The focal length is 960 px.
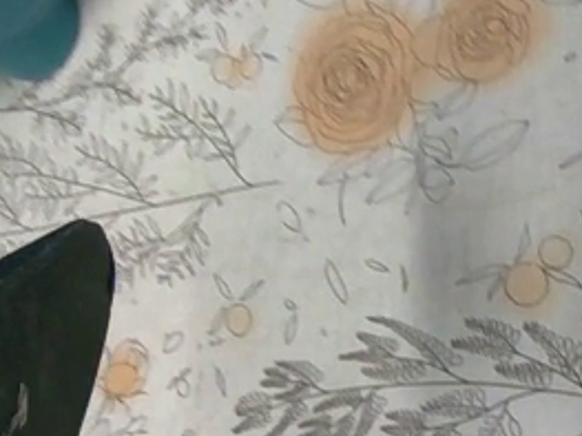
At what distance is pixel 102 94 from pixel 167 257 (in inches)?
2.55

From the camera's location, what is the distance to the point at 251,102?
291 millimetres

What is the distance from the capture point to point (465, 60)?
0.250 metres

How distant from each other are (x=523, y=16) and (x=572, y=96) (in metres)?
0.026

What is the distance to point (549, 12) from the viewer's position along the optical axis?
0.776 ft

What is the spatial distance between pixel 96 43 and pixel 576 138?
17.7 cm

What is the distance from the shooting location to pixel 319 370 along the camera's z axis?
0.266m

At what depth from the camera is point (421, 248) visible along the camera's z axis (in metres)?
0.252

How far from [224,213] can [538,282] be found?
0.333 feet

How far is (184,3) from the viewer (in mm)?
312

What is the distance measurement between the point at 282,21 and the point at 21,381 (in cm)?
18.8

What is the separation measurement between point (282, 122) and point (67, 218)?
0.298 feet

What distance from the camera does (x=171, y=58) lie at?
312 millimetres

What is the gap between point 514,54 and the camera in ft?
0.792

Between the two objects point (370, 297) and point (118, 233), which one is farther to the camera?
point (118, 233)

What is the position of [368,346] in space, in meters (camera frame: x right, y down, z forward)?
(0.021, 0.034, 0.258)

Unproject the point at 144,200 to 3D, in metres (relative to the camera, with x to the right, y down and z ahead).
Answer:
(-0.046, -0.006, 0.312)

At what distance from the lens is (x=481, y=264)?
241mm

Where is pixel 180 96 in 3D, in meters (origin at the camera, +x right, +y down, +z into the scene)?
(-0.035, -0.039, 0.308)
